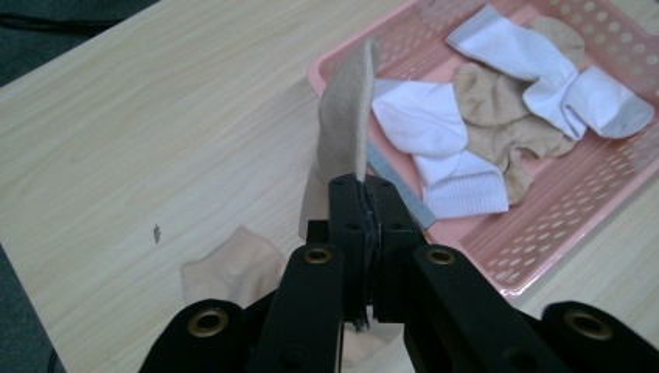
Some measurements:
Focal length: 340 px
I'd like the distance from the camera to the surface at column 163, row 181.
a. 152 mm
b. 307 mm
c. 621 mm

b. 307 mm

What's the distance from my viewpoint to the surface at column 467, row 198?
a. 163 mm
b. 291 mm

b. 291 mm

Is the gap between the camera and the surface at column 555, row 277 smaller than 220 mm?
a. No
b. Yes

a. No

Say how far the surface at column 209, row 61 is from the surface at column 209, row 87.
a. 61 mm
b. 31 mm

b. 31 mm

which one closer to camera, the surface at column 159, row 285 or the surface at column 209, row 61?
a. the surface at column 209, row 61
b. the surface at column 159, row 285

b. the surface at column 159, row 285

